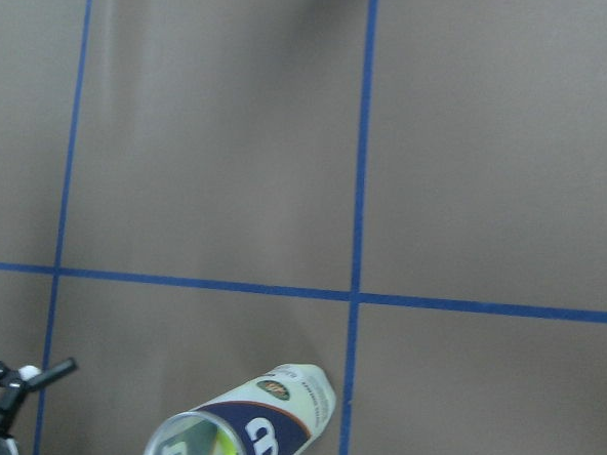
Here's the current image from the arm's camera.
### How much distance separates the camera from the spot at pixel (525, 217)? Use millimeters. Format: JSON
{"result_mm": 439}

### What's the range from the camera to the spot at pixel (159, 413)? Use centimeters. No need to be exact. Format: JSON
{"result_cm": 55}

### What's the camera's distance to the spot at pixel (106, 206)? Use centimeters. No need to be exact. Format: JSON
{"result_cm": 60}

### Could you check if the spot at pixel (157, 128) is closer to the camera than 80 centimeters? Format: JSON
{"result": true}

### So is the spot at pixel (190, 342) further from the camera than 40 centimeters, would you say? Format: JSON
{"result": true}

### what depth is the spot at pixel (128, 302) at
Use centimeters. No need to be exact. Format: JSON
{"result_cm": 58}

